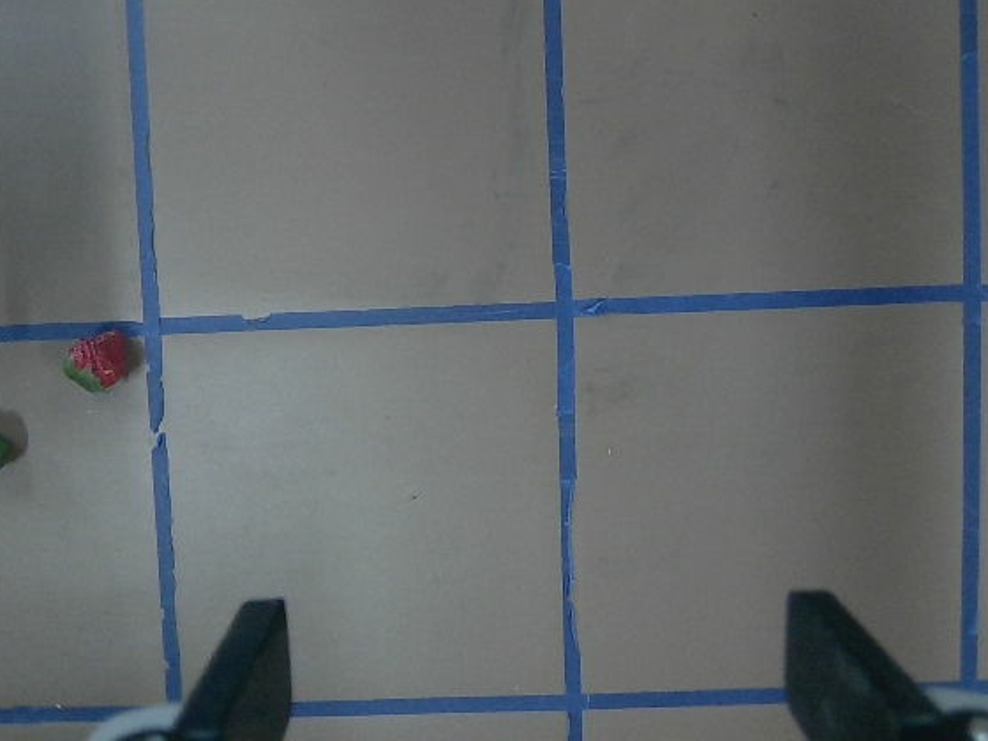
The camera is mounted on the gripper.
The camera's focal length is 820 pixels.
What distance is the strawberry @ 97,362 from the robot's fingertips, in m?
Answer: 0.372 m
